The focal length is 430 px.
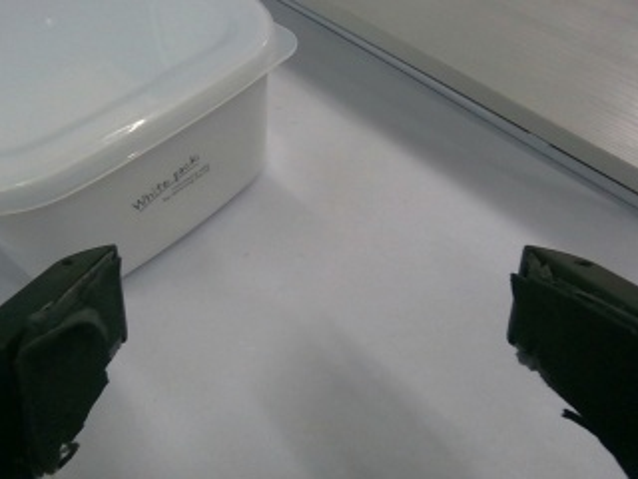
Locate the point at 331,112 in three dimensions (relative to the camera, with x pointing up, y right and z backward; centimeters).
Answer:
(6.1, 0.6, -21.2)

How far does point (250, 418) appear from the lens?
0.134m

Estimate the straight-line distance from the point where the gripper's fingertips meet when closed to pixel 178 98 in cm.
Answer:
5.7

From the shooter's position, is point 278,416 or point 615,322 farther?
point 278,416

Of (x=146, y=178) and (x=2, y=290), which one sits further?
(x=2, y=290)

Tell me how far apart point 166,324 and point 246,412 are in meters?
0.041

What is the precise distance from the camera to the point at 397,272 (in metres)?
0.167

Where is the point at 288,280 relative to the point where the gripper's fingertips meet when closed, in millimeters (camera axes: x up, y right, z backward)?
(-9, -10, -49)

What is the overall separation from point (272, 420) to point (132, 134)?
0.308 ft

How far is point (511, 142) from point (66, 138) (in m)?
0.185

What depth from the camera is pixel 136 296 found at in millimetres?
152

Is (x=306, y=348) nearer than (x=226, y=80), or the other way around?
(x=226, y=80)

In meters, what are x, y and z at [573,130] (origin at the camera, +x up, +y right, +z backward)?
(0.045, 0.105, -0.190)

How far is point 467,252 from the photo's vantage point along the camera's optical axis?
0.573ft

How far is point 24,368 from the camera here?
0.056m

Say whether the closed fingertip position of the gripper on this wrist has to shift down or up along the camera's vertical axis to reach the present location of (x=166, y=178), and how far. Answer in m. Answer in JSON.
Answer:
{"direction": "up", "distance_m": 0.026}

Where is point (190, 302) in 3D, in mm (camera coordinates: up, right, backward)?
(-23, -47, -153)

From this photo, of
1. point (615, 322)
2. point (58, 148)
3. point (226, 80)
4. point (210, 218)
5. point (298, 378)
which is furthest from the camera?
point (210, 218)

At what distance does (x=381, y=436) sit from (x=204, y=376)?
59 mm

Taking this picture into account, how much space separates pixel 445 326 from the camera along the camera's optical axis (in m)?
0.157

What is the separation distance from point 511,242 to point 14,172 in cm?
17.0

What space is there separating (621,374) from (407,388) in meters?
0.081

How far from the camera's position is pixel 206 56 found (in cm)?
12.2

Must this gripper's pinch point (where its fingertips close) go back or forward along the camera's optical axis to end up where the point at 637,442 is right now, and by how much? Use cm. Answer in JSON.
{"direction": "back", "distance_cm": 4.4}

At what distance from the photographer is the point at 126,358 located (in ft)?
0.459

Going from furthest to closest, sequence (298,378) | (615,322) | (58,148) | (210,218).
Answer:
(210,218)
(298,378)
(58,148)
(615,322)

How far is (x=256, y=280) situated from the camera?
0.160 m
